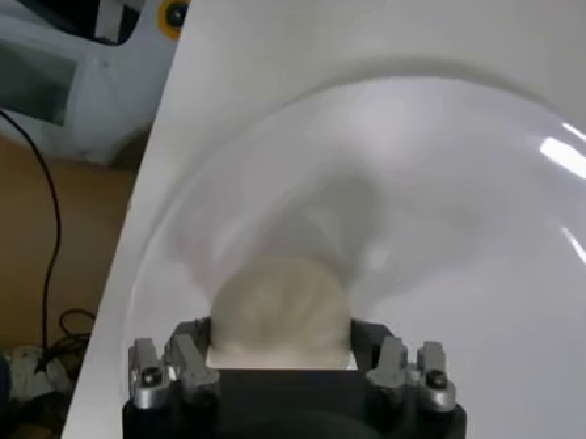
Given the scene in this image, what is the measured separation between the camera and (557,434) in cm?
26.1

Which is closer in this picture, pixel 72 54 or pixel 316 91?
pixel 316 91

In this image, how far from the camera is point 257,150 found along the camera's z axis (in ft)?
0.786

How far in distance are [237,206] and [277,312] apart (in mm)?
64

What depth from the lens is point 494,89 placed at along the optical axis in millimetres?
244

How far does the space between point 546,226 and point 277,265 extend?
15.8cm

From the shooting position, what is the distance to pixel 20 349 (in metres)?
0.959

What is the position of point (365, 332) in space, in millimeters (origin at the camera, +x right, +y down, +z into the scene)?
(35, 56, 216)

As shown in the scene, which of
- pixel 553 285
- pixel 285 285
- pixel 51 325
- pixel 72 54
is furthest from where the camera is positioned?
pixel 51 325

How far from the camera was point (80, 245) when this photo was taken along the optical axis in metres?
0.970

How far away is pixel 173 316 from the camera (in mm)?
242

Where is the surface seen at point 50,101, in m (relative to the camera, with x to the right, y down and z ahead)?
(-0.451, -0.219, 0.764)

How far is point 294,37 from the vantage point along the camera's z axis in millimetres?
269

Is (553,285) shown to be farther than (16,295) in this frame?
No

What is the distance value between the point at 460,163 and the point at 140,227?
0.634ft

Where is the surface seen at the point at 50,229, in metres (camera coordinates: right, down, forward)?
(-0.585, 0.025, 0.987)

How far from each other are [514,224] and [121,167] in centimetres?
88.0

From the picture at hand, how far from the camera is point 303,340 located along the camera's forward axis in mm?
221

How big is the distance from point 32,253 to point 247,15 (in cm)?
95.8

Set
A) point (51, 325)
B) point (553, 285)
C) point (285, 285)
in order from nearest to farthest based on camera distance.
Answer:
point (285, 285) < point (553, 285) < point (51, 325)

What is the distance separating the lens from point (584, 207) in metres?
0.253

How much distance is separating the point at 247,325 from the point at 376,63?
0.575ft

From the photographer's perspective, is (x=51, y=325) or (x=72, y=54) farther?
(x=51, y=325)
